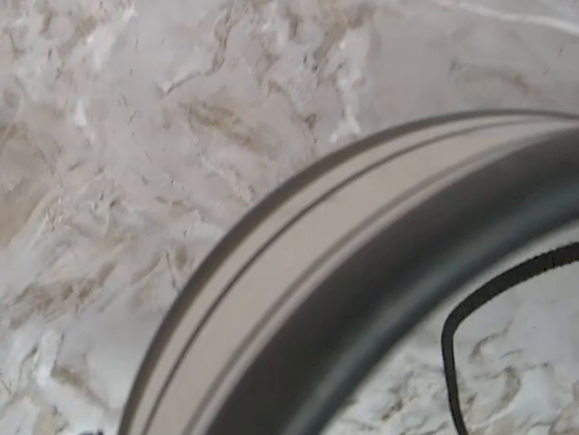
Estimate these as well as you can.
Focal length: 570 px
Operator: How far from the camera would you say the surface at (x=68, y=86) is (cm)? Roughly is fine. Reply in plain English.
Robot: The range from the camera to the surface at (x=68, y=86) is 41 cm.
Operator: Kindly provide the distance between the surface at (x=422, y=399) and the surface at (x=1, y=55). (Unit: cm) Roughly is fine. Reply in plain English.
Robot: In the real scene, the surface at (x=422, y=399) and the surface at (x=1, y=55) are separated by 37 cm, point to point.
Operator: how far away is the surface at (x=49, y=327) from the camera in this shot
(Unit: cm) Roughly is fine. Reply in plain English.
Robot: The image puts the surface at (x=49, y=327) at a depth of 35 cm.
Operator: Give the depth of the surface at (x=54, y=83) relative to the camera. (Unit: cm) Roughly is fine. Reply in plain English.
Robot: Looking through the camera, the surface at (x=54, y=83) is about 41 cm away.
